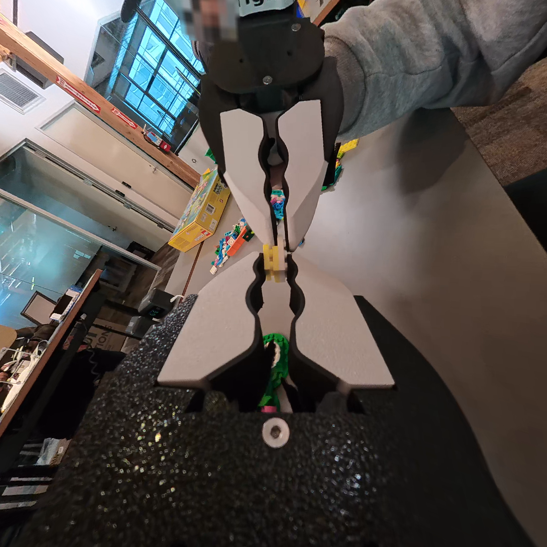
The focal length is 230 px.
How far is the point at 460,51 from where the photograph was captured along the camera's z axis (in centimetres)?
20.4

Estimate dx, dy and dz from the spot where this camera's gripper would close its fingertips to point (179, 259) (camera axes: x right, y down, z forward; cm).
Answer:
(-32.0, -3.9, 63.3)

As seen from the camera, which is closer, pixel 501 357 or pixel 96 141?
pixel 501 357

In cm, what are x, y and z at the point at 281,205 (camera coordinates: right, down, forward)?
(1.4, -12.0, 40.5)

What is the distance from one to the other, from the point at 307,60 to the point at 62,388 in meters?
1.919

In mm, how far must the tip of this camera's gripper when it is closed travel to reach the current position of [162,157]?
3977

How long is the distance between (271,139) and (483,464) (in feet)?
0.624

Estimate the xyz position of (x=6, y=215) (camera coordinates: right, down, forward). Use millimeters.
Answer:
(-3462, -753, 2981)

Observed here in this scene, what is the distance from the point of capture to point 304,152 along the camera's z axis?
5.34 inches

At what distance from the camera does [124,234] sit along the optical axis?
4833mm

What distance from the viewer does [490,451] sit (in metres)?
0.125

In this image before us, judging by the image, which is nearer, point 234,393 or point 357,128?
point 234,393

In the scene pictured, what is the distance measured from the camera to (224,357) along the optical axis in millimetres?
70

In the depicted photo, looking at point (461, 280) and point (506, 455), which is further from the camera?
point (461, 280)

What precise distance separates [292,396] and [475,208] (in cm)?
23.1

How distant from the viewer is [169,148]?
3.379 meters

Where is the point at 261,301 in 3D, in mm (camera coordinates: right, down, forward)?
(-6, 14, 116)

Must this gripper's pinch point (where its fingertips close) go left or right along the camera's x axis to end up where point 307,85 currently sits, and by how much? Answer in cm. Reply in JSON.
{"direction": "right", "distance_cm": 2.1}

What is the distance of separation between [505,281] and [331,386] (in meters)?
0.167

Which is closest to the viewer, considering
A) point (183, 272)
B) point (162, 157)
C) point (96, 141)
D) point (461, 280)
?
point (461, 280)

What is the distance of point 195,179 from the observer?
361.2 cm

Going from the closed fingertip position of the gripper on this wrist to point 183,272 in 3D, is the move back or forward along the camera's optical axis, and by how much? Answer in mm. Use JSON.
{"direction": "forward", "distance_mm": 527}

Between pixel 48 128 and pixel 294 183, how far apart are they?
5.385 m

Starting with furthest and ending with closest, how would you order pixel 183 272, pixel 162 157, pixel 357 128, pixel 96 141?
1. pixel 96 141
2. pixel 162 157
3. pixel 183 272
4. pixel 357 128

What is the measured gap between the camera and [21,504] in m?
1.287

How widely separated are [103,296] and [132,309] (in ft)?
1.285

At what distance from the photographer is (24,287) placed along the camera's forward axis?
2.877 metres
